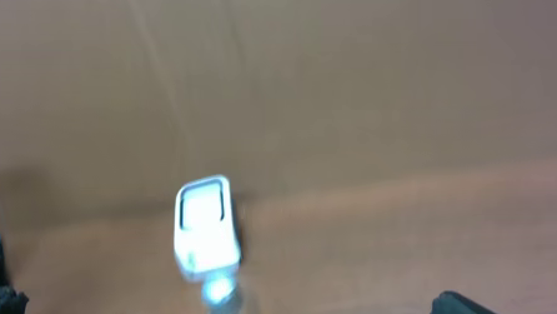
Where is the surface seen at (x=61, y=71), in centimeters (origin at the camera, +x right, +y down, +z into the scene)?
(-37.1, -14.6, 65.7)

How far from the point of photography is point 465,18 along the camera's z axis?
20.91 inches

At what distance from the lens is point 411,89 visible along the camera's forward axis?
1.927 feet

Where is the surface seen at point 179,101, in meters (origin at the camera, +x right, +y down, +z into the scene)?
(-0.164, -0.090, 0.653)

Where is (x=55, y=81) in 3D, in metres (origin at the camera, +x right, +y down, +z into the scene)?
(-0.390, -0.131, 0.670)

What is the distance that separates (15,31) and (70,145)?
0.717 ft

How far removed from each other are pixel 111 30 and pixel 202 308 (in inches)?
17.14

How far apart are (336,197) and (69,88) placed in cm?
49.3

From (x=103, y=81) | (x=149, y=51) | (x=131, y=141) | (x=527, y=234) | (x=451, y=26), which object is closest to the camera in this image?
(x=527, y=234)

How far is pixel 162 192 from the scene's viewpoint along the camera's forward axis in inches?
29.83

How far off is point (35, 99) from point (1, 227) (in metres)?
0.398

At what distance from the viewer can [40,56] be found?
2.131 feet

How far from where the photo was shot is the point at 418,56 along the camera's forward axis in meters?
0.564

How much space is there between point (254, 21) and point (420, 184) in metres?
0.348

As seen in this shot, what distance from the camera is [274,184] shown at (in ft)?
2.318

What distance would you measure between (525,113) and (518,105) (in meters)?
0.015

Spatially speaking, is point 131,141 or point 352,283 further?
point 131,141

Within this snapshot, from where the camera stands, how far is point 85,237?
77.5 centimetres

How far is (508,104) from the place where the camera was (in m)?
0.579

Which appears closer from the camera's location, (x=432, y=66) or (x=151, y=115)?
(x=432, y=66)

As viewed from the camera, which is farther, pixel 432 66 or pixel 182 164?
pixel 182 164

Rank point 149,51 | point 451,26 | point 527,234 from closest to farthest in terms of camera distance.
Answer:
point 527,234, point 451,26, point 149,51

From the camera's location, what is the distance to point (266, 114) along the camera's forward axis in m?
0.640
